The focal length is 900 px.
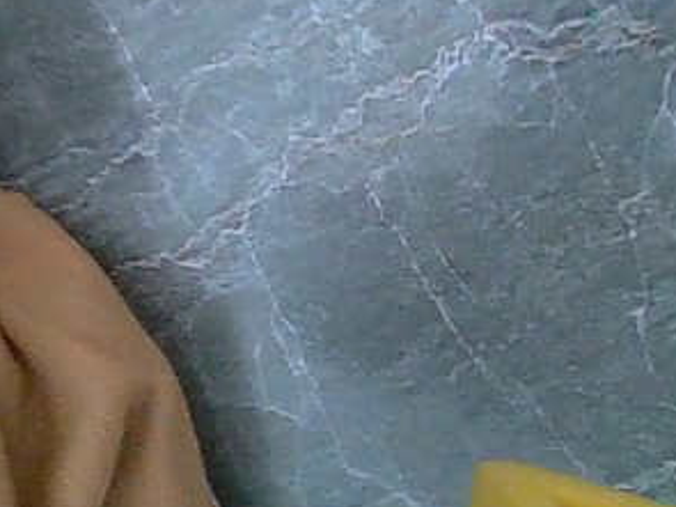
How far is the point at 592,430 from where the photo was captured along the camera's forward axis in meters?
0.132

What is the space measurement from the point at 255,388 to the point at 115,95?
5.2 cm

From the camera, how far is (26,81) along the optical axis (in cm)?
14.3

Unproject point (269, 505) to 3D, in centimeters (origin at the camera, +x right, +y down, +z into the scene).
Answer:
(-1.2, 4.0, 14.9)

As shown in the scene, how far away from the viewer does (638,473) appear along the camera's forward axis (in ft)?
0.432

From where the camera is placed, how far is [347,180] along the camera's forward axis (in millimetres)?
133

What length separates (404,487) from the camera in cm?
14.1

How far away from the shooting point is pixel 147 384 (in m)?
0.136

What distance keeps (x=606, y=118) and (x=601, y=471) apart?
0.049m

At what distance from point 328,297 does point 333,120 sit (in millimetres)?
27

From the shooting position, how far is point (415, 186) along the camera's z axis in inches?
5.14

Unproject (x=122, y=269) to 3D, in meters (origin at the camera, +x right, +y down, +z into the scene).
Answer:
(-0.036, 0.003, 0.146)

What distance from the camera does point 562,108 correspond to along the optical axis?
0.123m

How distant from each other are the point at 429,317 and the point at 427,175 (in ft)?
0.068

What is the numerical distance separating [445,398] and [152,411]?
44mm

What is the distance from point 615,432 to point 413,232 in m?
0.038

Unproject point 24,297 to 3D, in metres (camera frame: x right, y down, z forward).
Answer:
(-0.049, 0.007, 0.135)

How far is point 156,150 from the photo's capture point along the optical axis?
0.459ft
